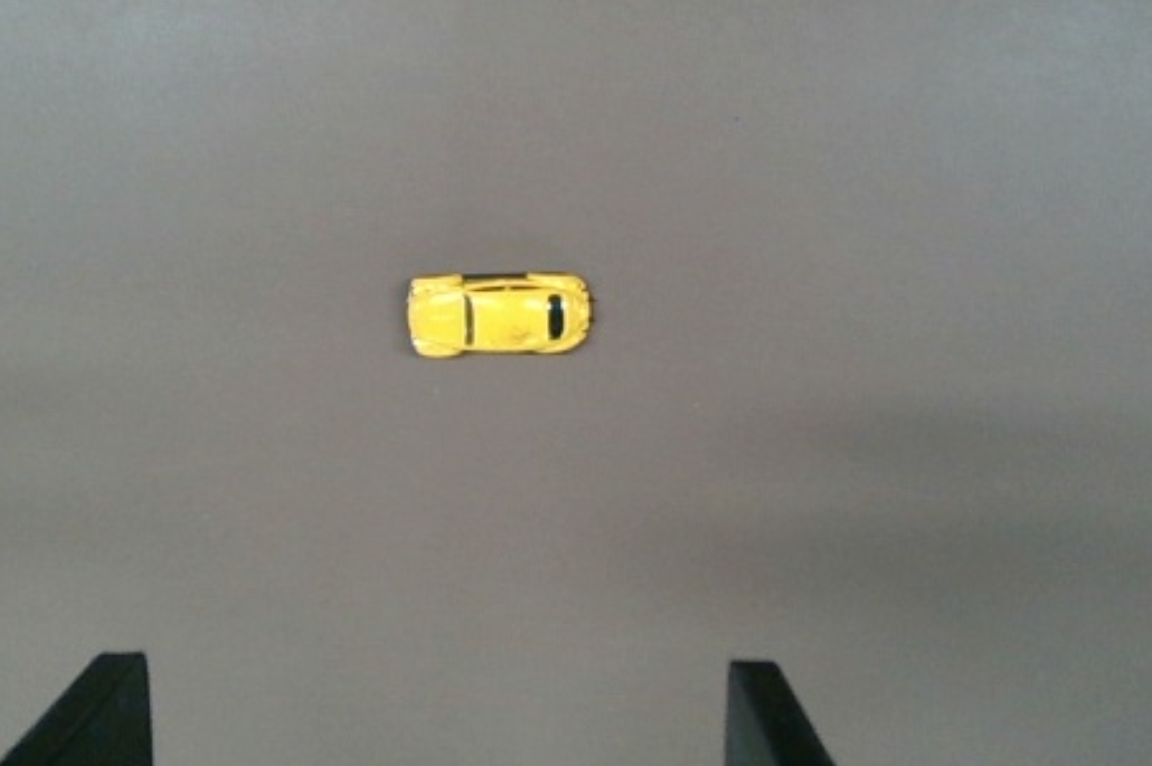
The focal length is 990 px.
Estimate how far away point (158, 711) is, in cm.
64.7
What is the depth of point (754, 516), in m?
0.60
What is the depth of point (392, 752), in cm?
64.4
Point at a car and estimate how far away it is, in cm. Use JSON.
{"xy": [496, 315], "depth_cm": 55.9}
